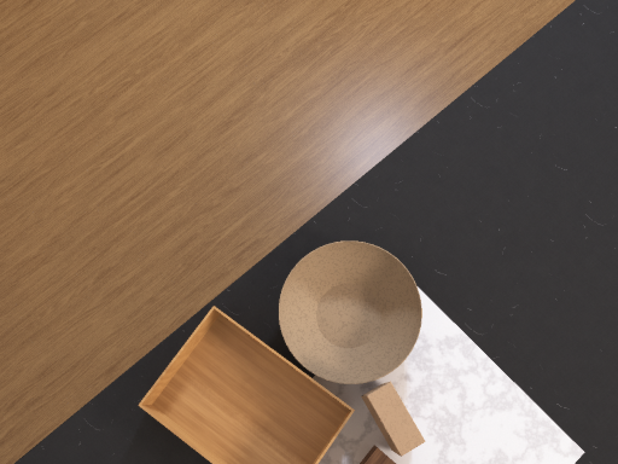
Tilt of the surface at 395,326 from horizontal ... 39°
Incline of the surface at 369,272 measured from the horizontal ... 39°
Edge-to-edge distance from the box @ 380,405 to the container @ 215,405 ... 0.019 m
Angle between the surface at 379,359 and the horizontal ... 43°
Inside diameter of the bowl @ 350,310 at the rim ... 0.192 m
